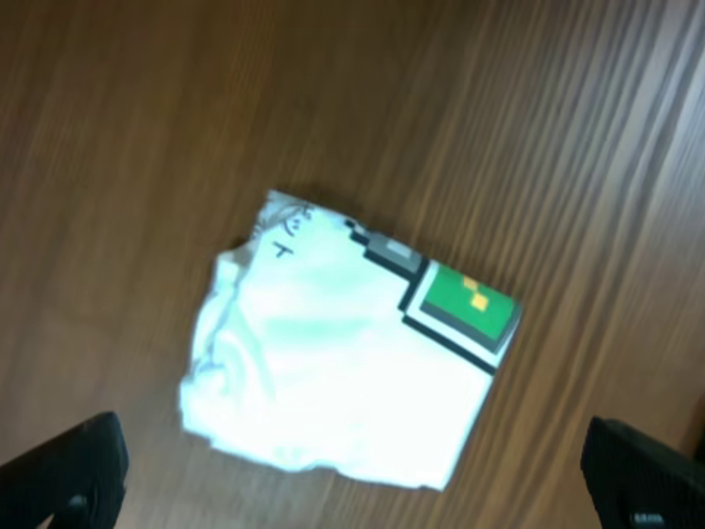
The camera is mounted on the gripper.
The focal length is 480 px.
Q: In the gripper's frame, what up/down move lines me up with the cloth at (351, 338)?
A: down: 8.9 centimetres
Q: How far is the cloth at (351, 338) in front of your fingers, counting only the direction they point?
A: 16.9 centimetres
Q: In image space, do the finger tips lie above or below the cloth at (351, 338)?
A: below
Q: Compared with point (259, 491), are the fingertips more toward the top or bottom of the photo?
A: top
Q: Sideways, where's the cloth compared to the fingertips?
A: left: 1.0 centimetres
